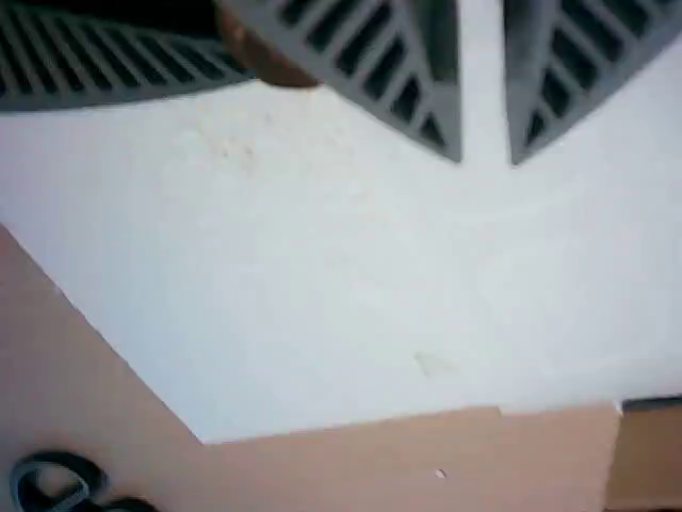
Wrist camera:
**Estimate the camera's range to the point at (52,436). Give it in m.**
0.207

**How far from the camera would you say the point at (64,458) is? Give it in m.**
0.205

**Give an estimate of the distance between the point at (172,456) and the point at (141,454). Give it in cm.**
1.3

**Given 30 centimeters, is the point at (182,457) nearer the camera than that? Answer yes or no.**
Yes.

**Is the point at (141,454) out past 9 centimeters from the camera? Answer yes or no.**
Yes.

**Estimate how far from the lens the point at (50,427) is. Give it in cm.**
20.5

